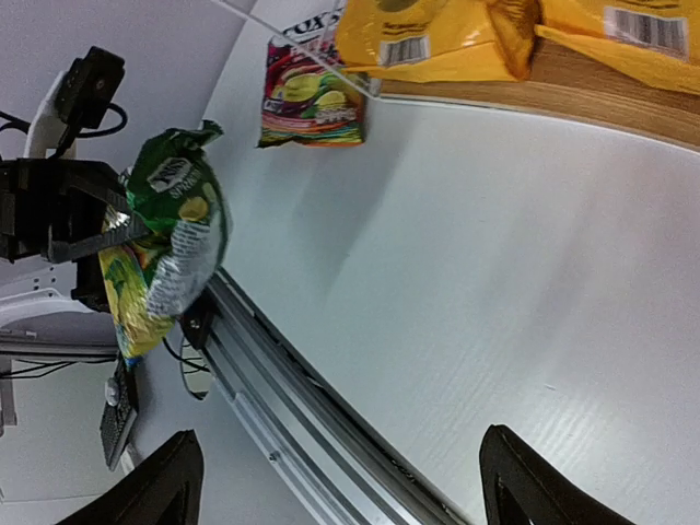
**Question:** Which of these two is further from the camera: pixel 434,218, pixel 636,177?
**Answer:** Pixel 434,218 is the more distant one.

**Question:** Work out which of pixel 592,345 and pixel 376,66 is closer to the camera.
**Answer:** The closer one is pixel 592,345.

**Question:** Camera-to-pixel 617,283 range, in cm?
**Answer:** Roughly 17.5 cm.

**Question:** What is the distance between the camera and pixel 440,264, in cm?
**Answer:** 25.7 cm from the camera.

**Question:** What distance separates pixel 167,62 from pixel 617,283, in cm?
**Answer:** I'd say 64.1 cm.

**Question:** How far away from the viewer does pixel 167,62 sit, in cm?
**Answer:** Close to 50.3 cm.

